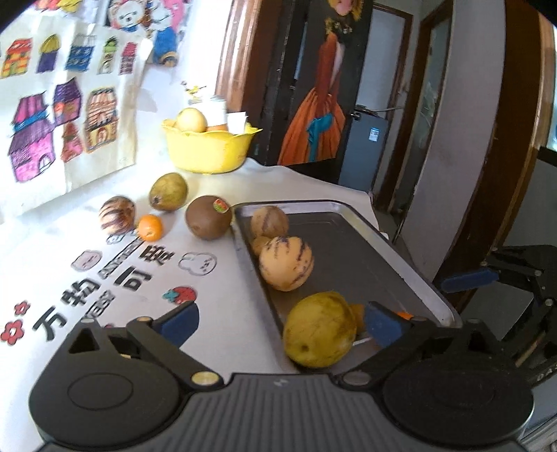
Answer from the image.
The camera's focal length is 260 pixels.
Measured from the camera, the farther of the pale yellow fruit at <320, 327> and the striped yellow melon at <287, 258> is the striped yellow melon.
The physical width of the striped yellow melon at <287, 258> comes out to 2.0 in.
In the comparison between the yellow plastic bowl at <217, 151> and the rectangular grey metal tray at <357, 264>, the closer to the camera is the rectangular grey metal tray.
